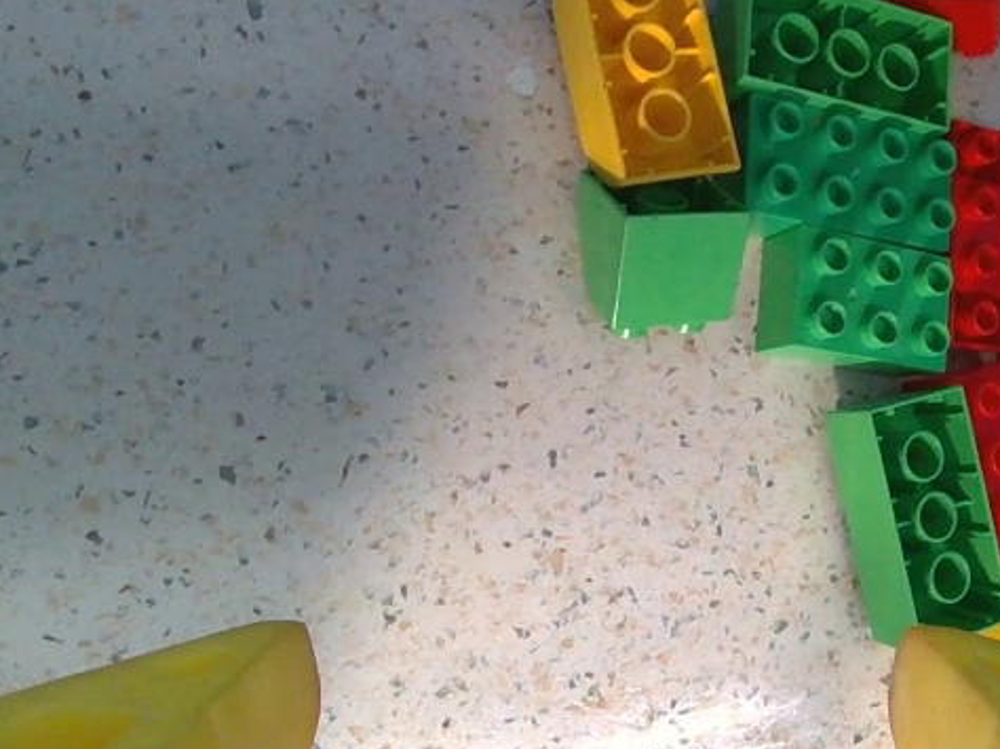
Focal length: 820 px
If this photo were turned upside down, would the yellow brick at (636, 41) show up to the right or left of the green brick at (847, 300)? right
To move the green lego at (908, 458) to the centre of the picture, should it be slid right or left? left
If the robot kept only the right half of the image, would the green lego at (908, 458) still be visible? yes
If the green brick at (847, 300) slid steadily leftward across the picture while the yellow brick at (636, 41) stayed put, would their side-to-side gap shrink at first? yes
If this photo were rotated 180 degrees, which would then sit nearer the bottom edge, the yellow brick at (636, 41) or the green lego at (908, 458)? the yellow brick
